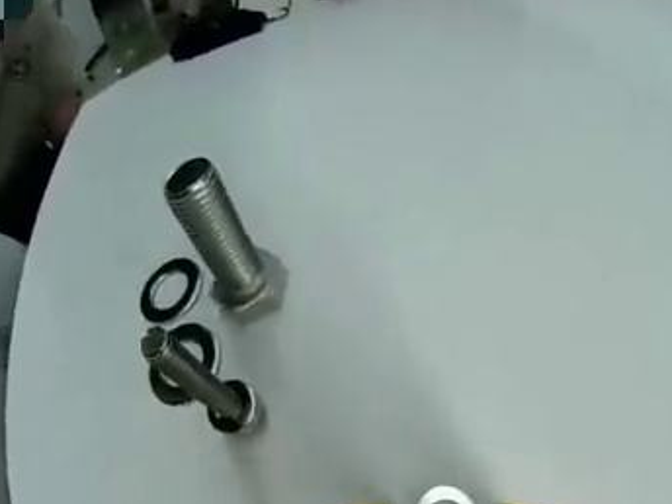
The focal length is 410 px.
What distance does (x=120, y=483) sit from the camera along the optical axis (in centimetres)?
13.3

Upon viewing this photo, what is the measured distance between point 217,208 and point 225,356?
6.1 cm

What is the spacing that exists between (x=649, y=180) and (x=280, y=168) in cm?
20.5

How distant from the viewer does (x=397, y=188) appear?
0.654 feet

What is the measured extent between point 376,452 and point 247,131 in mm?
216

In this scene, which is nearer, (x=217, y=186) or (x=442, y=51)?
(x=217, y=186)

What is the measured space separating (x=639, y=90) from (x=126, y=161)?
1.297 feet

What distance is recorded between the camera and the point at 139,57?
3.128 m

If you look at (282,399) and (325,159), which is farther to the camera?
(325,159)

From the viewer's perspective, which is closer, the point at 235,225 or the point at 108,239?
the point at 235,225

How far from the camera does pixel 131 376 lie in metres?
0.164

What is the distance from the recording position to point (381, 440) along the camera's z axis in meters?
0.125

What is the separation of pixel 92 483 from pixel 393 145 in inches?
8.78

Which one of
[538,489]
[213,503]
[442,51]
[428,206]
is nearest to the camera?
[538,489]

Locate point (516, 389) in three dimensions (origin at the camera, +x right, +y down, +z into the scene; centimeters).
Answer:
(6.1, 4.6, 12.5)

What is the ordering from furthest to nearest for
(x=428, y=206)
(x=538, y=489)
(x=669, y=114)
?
(x=669, y=114), (x=428, y=206), (x=538, y=489)

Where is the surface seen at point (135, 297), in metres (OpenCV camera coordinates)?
(-0.103, 0.018, 0.193)

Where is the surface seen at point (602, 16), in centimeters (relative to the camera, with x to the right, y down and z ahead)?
(28.8, -30.5, 36.2)

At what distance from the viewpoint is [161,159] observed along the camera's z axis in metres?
0.273

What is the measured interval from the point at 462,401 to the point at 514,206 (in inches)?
3.86

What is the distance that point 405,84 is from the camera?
268mm

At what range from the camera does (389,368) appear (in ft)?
0.462

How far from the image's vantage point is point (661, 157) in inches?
7.42
